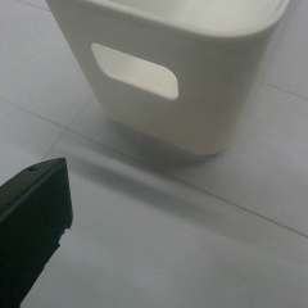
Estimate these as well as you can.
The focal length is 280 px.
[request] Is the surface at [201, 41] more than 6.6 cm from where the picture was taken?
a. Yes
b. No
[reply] a.
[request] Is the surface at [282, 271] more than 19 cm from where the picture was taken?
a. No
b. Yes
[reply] a.
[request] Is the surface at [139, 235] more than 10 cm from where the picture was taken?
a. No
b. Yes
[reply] b.
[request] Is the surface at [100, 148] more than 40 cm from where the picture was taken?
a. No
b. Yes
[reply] a.
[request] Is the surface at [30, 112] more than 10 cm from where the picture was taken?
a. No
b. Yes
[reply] b.
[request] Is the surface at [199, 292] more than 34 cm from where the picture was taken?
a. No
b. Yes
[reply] a.
